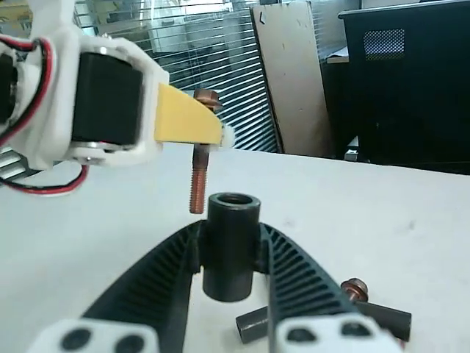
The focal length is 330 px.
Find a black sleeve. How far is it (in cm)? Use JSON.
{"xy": [230, 243], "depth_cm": 11.7}
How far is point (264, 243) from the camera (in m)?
0.117
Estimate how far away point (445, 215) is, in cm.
32.1
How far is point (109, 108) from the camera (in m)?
0.129
